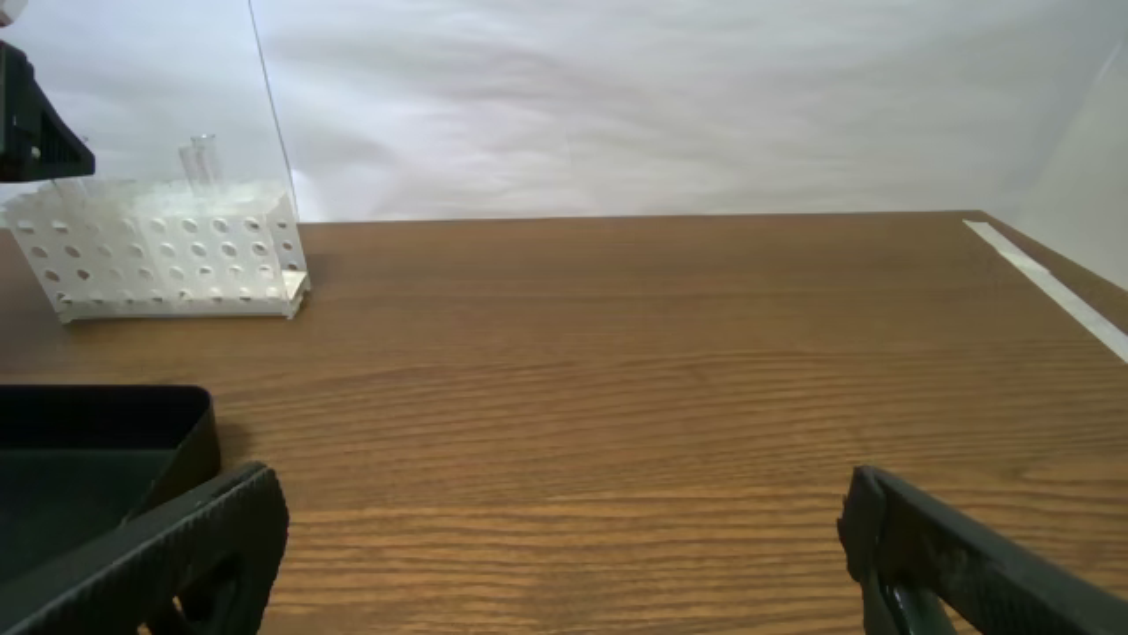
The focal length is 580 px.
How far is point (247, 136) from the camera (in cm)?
56.2
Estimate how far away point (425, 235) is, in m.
0.592
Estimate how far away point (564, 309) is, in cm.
47.3
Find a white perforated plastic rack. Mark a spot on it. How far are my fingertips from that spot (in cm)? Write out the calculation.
Where the fingertips would meet: at (563, 500), depth ≈ 9.9 cm
White perforated plastic rack: at (170, 247), depth ≈ 42.5 cm
Forward = object depth − fingertip depth = 42.5 − 9.9 = 32.6 cm
Right of the fingertips ≈ -29.0 cm
Down from the fingertips ≈ -8.6 cm
Distance = √(forward² + right² + down²) = √(32.6² + (-29.0)² + (-8.6)²) = 44.5 cm
